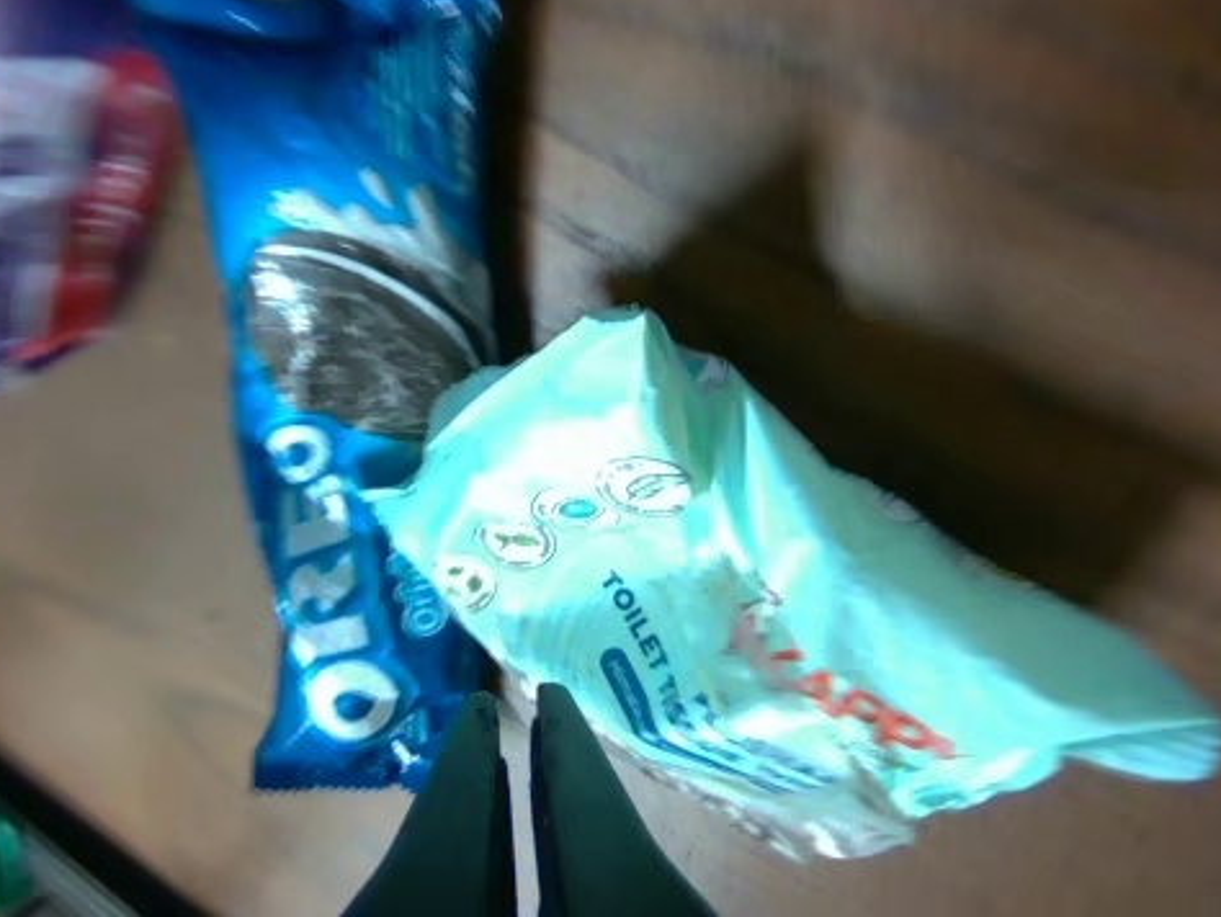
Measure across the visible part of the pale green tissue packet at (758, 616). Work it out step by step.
True size ≈ 10.6 cm
Opposite edges: (436, 399), (1017, 790)
Size in the image = sqrt((1017 - 436)^2 + (790 - 399)^2) = 700 px
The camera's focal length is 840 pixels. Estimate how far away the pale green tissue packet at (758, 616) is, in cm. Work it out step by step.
Depth = focal length * true size / size in the image = 840 * 10.6 / 700 = 12.7 cm
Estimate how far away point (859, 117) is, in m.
0.12
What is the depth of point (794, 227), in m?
0.13
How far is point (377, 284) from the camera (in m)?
0.14
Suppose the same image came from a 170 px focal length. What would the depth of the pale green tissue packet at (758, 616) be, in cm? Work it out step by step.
Depth = focal length * true size / size in the image = 170 * 10.6 / 700 = 2.6 cm
